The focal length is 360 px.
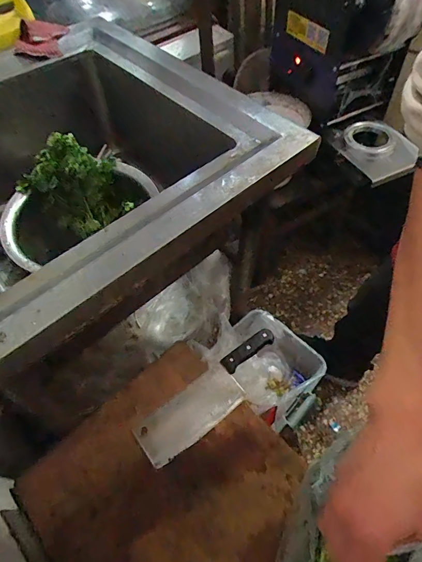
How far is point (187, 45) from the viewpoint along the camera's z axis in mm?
1089

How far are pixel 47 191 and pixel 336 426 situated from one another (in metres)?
0.961

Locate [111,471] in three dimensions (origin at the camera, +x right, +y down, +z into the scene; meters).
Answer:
(-0.152, 0.294, 0.547)

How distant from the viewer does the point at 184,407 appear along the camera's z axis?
0.610 metres

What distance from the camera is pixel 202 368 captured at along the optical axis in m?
0.649

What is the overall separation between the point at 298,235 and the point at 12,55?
0.927m

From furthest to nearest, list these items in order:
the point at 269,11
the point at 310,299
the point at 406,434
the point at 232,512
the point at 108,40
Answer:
the point at 310,299, the point at 269,11, the point at 108,40, the point at 232,512, the point at 406,434

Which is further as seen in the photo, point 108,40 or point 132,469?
point 108,40

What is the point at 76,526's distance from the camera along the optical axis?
1.654 ft

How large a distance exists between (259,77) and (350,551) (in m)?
1.170

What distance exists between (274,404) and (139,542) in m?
0.388

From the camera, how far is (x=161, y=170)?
41.15 inches

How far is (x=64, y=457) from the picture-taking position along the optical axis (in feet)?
1.831

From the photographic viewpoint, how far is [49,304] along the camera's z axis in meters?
0.383

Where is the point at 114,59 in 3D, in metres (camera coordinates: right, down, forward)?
(-0.188, -0.429, 0.688)

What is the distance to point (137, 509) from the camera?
521 millimetres

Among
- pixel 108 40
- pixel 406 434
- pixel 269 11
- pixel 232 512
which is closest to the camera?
pixel 406 434

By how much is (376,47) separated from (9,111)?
77.7 centimetres

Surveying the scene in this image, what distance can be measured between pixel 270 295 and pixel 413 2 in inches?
33.75

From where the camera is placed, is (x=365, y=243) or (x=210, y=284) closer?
(x=210, y=284)

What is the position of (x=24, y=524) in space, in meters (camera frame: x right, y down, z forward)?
(-0.261, 0.339, 0.496)

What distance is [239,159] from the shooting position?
52.6 cm

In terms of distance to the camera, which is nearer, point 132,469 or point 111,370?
point 132,469
